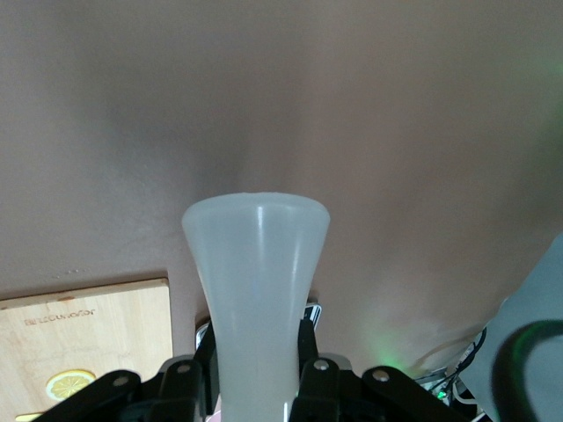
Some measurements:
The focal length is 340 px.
The distance from the camera to the point at column 55, row 32 exceeds that to the point at column 302, row 265 by 111 millimeters.
Relative to the camera, the point at column 98, row 408 sits at a depth of 95 millimeters.
The vector from the point at column 434, row 120 to the point at column 307, row 329 has a length of 380 millimeters.
The distance from the camera to the point at column 307, row 329 is 147 millimeters.
In this photo, of the point at column 430, row 310 and the point at column 199, row 120, the more distant one is the point at column 430, row 310.
The point at column 434, row 120 is at a depth of 434 millimeters.
The point at column 98, row 408 and the point at column 302, row 265 sit about 83 millimeters from each other.
